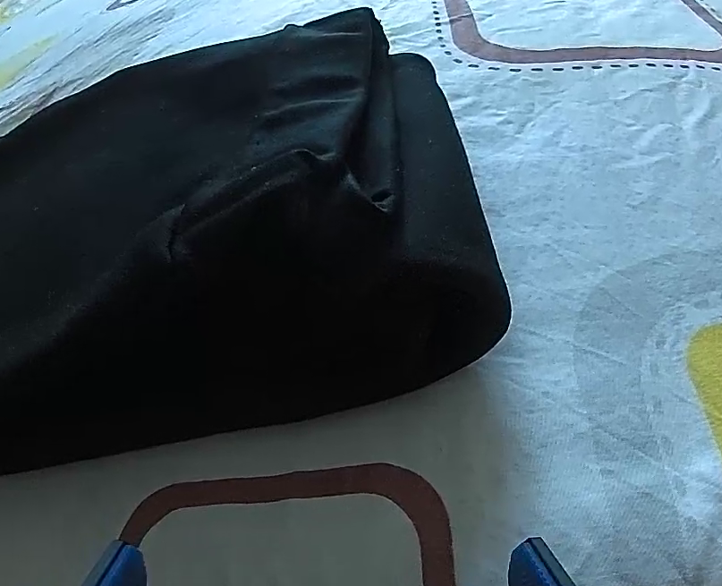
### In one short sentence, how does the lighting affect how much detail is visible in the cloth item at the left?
Its lower side is in such deep shadow that little detail shows, while the folds on top catch some light.

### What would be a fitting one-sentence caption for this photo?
A folded dark garment lies on a pale patterned sheet in front of a gripper's two blue tips.

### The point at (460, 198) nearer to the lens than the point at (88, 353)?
no

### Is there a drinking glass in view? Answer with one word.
No

